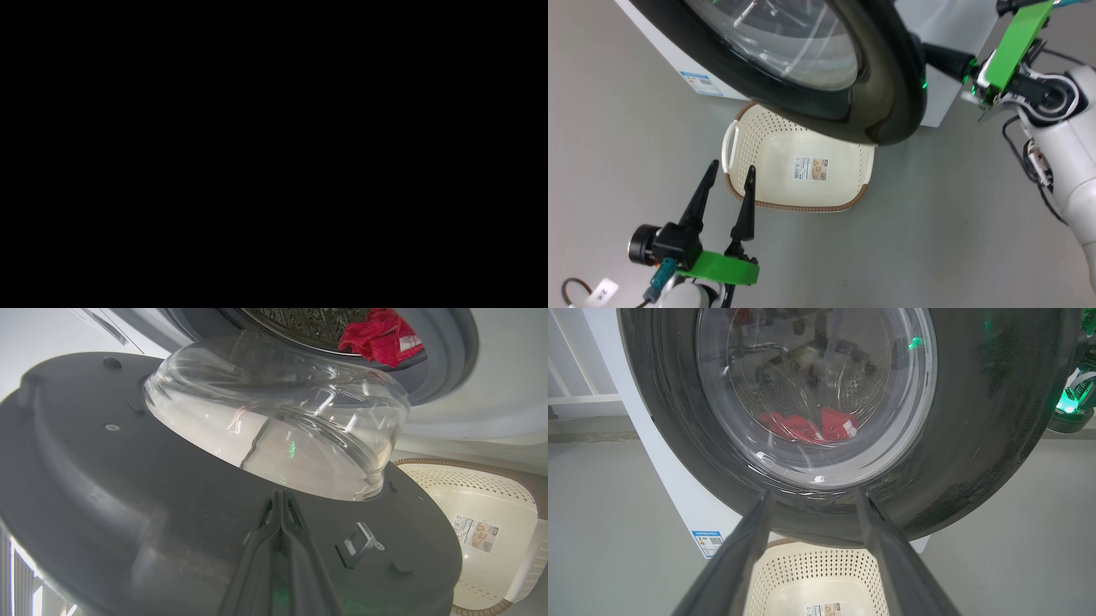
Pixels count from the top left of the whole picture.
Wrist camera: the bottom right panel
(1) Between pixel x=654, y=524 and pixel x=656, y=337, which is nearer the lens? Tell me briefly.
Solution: Pixel x=656, y=337 is nearer the lens.
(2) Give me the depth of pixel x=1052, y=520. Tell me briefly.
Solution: Around 630 millimetres.
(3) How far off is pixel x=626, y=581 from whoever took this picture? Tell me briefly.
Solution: About 470 millimetres from the camera.
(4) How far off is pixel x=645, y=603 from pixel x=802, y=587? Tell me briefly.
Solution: 344 millimetres or so.
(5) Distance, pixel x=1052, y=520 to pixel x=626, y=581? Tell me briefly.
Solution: Just about 1214 millimetres.
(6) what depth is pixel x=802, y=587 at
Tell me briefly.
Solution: That's 475 millimetres.
